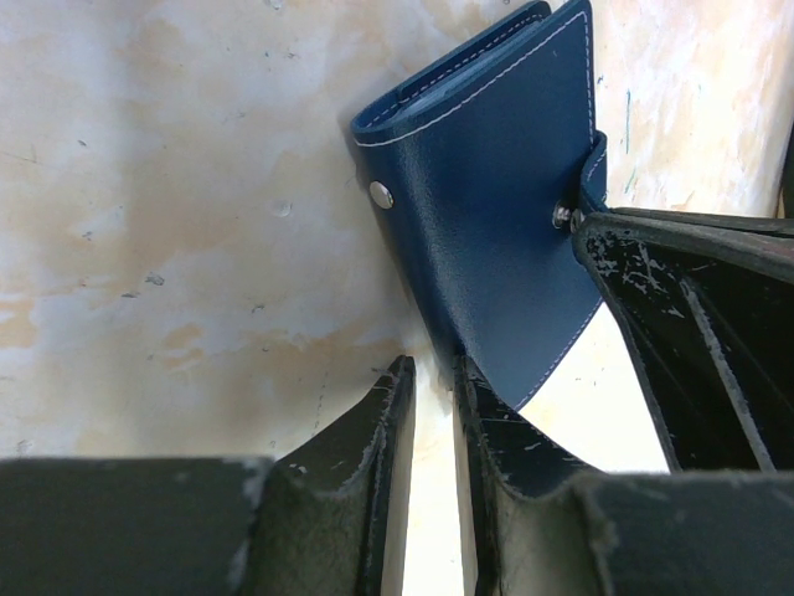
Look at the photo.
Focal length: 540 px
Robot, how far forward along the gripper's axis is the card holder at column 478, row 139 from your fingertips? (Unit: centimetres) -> 2.7
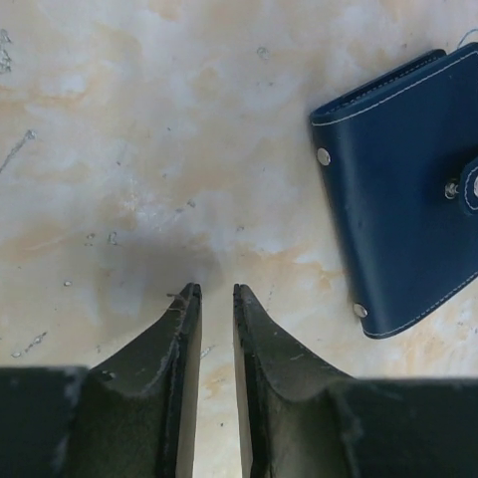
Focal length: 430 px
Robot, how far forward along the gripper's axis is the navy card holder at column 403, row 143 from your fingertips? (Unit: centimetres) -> 5.1
